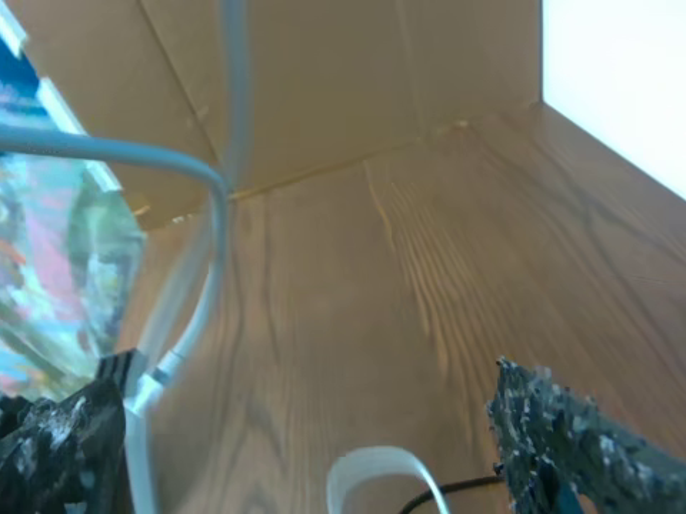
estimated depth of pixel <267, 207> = 0.867 m
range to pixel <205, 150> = 0.855 m
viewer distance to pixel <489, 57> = 0.830 m
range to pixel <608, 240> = 0.592 m
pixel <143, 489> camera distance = 0.489 m
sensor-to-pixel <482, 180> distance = 0.749 m
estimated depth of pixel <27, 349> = 1.102 m
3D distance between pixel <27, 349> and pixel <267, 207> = 0.774 m
